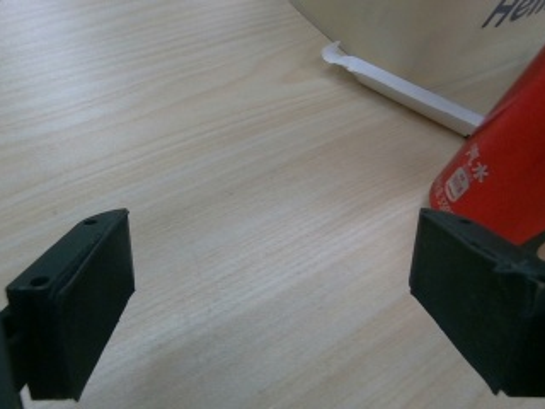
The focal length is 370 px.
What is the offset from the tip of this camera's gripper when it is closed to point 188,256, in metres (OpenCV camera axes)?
(-0.036, 0.014, 0.035)

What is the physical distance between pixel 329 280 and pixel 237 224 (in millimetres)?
45

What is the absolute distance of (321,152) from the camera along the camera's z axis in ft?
0.633

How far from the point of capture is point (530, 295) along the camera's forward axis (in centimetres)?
6.5

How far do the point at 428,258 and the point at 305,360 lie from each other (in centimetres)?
6.4

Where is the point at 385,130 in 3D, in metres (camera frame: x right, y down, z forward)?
(0.062, -0.041, 0.210)

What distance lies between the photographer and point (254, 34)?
247 millimetres

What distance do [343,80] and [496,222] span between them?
4.95 inches

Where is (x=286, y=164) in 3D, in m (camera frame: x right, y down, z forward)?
(0.007, -0.020, 0.185)

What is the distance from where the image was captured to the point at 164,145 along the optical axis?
0.591ft

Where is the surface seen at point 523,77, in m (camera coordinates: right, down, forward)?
(0.085, -0.043, 0.132)

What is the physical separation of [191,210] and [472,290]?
0.114 m

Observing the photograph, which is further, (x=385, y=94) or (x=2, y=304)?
(x=385, y=94)

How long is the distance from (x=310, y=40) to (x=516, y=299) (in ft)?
0.740

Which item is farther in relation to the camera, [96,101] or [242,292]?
[96,101]

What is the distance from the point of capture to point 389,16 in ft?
0.699

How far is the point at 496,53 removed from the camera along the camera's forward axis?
246 millimetres

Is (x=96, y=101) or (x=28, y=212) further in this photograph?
(x=96, y=101)

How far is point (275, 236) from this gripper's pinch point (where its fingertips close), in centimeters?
4.7

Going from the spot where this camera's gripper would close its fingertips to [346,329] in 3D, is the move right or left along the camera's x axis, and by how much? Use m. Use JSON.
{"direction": "right", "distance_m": 0.027}

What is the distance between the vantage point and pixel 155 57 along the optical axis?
0.720 feet

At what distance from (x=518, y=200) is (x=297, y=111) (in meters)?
0.115

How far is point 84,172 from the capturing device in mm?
164

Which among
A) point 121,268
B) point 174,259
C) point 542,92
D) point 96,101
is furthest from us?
point 96,101

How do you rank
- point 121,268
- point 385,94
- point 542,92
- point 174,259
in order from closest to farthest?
1. point 121,268
2. point 542,92
3. point 174,259
4. point 385,94

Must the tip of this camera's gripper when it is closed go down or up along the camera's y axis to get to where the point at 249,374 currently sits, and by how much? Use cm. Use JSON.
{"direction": "down", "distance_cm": 5.1}

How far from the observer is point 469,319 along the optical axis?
7.9cm
